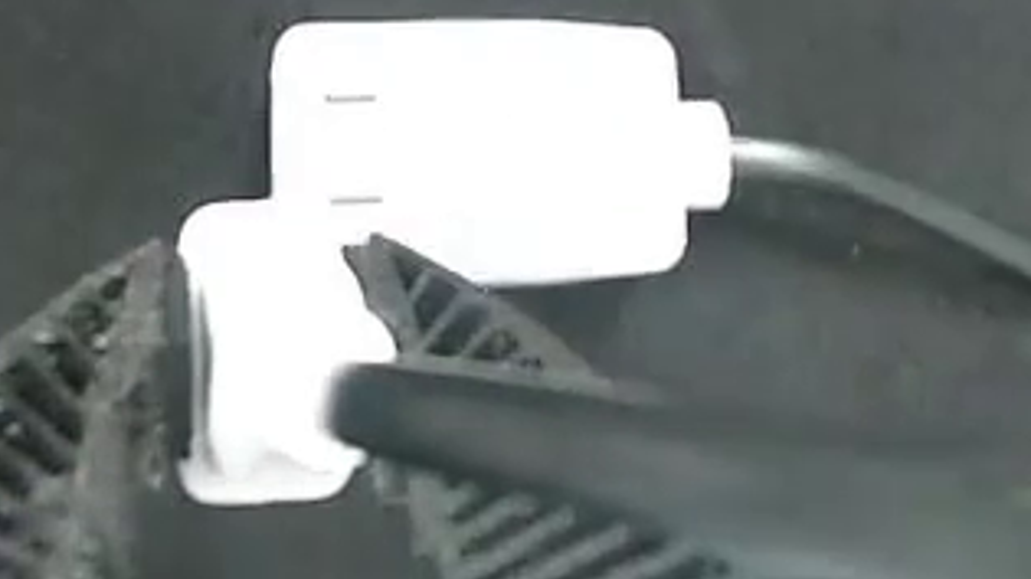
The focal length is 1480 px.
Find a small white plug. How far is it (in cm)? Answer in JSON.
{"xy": [276, 302], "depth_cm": 12.3}
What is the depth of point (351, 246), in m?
0.133
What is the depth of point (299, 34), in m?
0.177
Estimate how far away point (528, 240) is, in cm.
17.4
